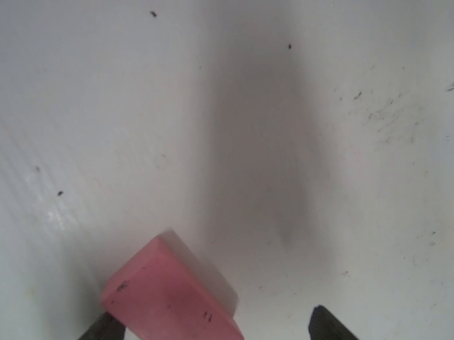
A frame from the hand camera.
Which side of the fingers is the pink block on, and how far over?
23 millimetres left
Where does the pink block lie vertically with respect to the gripper's line of approach, according to the wrist camera?
17 millimetres up
